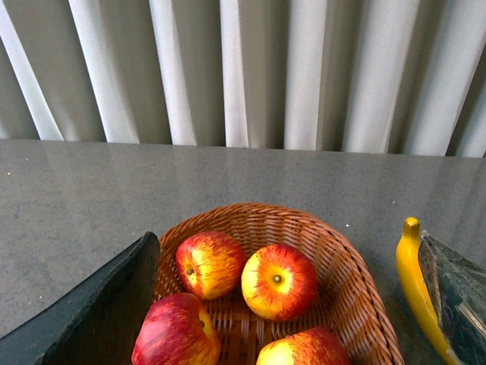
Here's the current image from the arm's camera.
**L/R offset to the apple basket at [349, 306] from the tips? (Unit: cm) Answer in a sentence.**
The sideways correction needed to align the end effector with the apple basket at [349, 306] is 8.0 centimeters to the right.

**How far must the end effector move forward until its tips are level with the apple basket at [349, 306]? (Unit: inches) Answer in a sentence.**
Only counting the approach direction, the apple basket at [349, 306] is forward of the fingertip plane by 4.9 inches.

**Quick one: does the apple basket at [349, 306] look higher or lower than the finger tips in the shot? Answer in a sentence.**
The apple basket at [349, 306] is lower in the shot.

